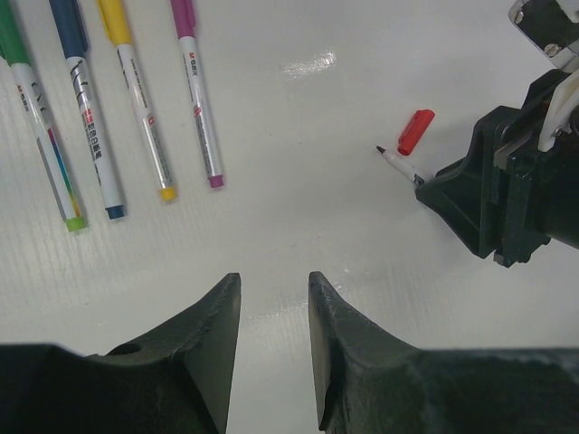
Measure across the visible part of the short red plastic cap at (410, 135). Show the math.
Physical size ≈ 4.3 cm
Edge pixels: (400, 153), (428, 109)
Apparent size = √((428 − 400)² + (153 − 109)²) = 52 px
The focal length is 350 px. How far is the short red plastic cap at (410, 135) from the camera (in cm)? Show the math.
Distance from the camera = focal length × physical size ÷ apparent size = 350 × 4.3 ÷ 52 = 28.9 cm
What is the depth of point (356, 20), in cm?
27.3
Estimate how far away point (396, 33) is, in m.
0.28
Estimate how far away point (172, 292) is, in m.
0.24
